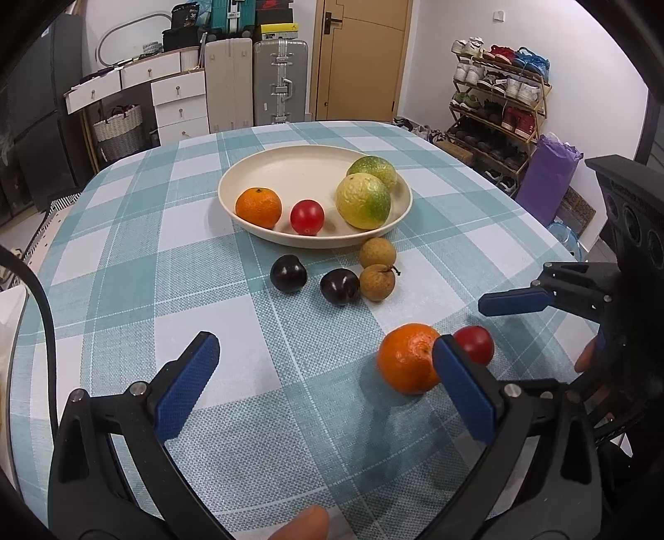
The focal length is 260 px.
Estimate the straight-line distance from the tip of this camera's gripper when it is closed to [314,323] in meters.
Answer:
0.058

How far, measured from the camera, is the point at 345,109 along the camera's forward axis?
211.7cm

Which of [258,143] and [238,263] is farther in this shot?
[258,143]

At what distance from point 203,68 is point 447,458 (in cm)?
203.9

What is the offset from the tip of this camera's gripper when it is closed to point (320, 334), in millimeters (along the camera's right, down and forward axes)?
(-3, 19, 50)

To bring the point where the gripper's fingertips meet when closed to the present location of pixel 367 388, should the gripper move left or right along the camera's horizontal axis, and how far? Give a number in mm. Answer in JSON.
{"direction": "right", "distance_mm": 29}

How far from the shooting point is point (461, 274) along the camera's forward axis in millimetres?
236

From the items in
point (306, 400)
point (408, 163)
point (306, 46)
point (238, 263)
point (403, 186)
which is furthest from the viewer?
point (306, 46)

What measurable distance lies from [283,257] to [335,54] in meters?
2.359

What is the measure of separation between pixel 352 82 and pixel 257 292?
2.422 meters

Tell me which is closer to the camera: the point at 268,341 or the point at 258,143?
the point at 268,341

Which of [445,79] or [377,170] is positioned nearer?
[377,170]

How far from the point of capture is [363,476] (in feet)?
0.359

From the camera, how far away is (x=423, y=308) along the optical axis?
0.203 meters

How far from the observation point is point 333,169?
0.355m

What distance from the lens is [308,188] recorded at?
0.318 m

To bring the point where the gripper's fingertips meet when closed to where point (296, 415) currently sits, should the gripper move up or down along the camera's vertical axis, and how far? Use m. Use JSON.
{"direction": "down", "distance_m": 0.061}

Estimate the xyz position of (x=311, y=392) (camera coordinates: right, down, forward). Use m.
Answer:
(-0.009, 0.085, 0.149)

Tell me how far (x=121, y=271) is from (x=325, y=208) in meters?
0.239

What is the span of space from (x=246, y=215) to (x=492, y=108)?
2.031m

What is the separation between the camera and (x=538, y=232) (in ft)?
1.052

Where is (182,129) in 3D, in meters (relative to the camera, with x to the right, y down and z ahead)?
(-1.032, -0.948, 1.459)

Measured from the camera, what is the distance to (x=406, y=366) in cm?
13.4

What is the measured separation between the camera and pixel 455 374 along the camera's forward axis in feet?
0.270

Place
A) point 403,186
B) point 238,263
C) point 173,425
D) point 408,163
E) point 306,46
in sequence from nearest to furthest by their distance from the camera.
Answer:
point 173,425
point 238,263
point 403,186
point 408,163
point 306,46

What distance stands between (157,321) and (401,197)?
0.927 ft

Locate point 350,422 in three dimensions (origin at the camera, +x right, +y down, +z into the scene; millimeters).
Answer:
(16, 100, 136)
